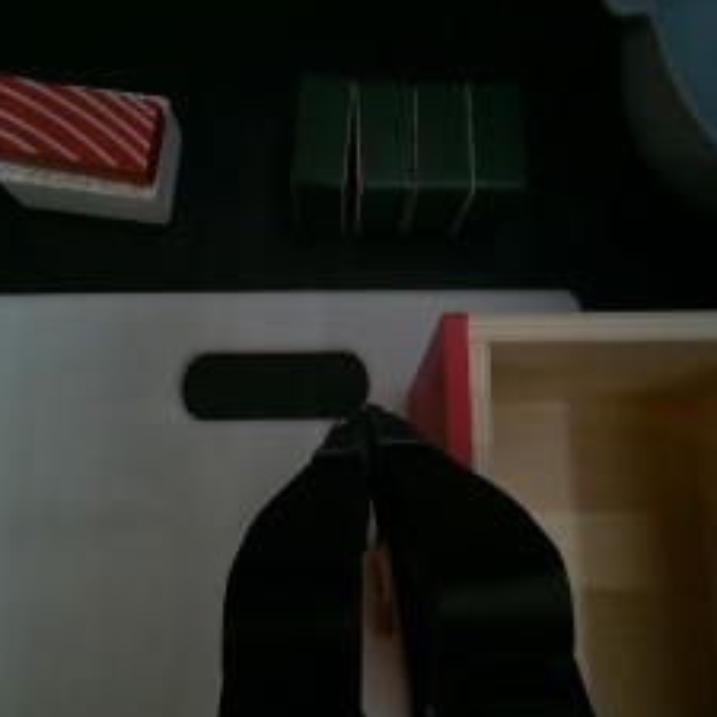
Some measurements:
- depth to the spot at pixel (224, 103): 9 inches
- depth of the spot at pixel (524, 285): 9 inches
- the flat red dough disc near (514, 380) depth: not in this picture
